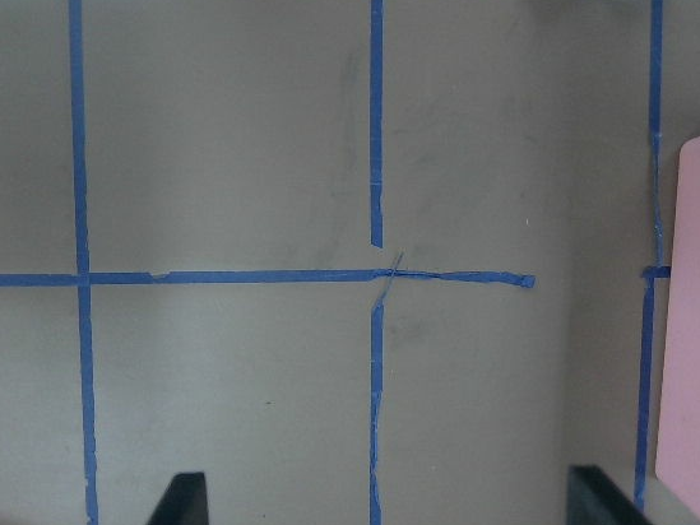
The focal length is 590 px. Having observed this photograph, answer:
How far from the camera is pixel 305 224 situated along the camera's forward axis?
49.1 centimetres

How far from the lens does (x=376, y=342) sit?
50.1 centimetres

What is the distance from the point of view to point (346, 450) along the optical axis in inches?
19.91

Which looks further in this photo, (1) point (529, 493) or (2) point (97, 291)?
(1) point (529, 493)

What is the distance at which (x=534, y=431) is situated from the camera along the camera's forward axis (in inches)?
20.24

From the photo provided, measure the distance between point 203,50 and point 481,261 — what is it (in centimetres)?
28.6

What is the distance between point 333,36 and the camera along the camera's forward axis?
0.48m

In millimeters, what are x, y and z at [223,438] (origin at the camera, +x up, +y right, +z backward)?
(-150, -107, -499)

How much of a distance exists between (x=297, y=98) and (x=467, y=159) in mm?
149

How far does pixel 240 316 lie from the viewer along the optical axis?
49.3 cm

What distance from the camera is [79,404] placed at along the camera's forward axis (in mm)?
489

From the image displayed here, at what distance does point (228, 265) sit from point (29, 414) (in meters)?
0.21

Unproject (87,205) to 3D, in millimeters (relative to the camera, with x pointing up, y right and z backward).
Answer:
(46, -214, -479)

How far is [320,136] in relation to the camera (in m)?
0.49

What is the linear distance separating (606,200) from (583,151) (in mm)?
46

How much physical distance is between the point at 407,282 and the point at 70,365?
0.948 ft

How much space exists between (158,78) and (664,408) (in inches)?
19.94

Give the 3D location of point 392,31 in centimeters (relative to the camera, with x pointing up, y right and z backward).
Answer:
(18.8, 3.4, -48.4)

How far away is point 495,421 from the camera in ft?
1.68
